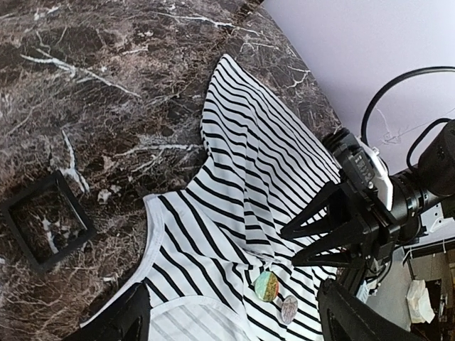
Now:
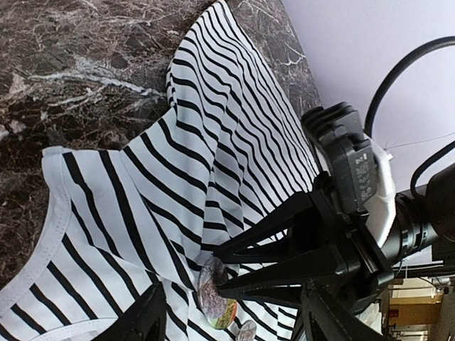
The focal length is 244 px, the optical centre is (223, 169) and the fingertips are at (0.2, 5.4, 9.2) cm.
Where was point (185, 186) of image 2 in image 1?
[228, 205]
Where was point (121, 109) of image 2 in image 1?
[176, 163]
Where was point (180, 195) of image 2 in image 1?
[226, 211]
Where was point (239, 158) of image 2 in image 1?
[264, 177]
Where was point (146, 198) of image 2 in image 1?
[207, 216]
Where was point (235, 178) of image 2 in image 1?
[262, 193]
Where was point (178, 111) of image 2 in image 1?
[213, 156]
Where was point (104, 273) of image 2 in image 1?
[188, 266]
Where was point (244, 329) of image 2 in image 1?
[286, 302]
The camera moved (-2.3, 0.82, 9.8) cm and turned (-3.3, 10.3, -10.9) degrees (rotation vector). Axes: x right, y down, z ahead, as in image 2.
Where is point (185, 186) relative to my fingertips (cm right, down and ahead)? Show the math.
Match in image 1: (228, 205)
Lens distortion: small
Corrected for the turn = (228, 205) rotated by (3.3, -10.3, 10.9) degrees = (179, 187)
Parallax in x = 179 - 185 = -6 px, too small to triangulate
Depth ≈ 18.7 cm
Right of the camera = (x - centre x) · depth / focal length = (185 - 223) · 18.7 / 244 = -2.9 cm
Down from the camera = (y - centre y) · depth / focal length = (186 - 169) · 18.7 / 244 = 1.3 cm
Offset = (right, down, depth) - fingertips = (-2.9, 1.3, 18.7) - (0.2, 5.4, 9.2) = (-3.1, -4.1, 9.5) cm
Would the fingertips close on that exact spot? no
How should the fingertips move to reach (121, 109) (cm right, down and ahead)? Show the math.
Match in image 1: (176, 163)
Lens distortion: too large to triangulate
Depth ≈ 17.0 cm
Right of the camera ≈ -7.8 cm
Down from the camera ≈ -4.6 cm
Offset = (right, down, depth) - fingertips = (-7.8, -4.6, 17.0) - (0.2, 5.4, 9.2) = (-8.0, -10.0, 7.8) cm
Would the fingertips close on that exact spot? no
